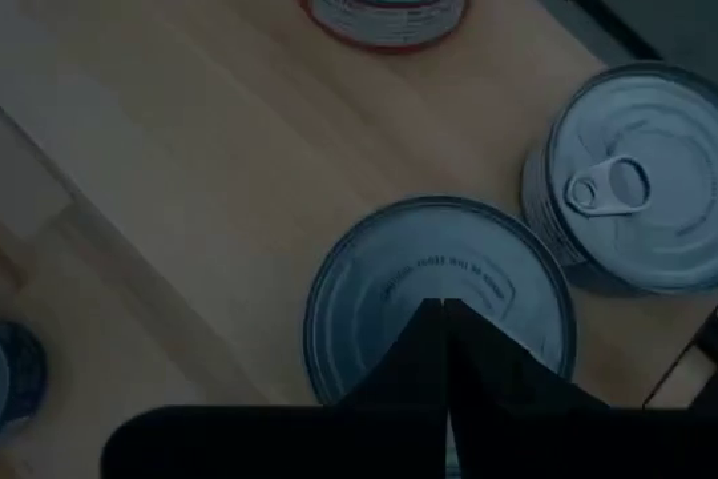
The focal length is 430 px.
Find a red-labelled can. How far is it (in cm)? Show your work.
Location: (384, 25)
Edges: (322, 26), (456, 26)
Size in pixels = 456 - 322 = 134 px
Actual size ≈ 5.6 cm
Distance = focal length × actual size / size in pixels = 430 × 5.6 / 134 = 18.0 cm
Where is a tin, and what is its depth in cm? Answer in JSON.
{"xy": [650, 173], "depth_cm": 15.2}
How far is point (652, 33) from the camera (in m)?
1.378
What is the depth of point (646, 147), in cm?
15.3
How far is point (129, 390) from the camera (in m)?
0.282
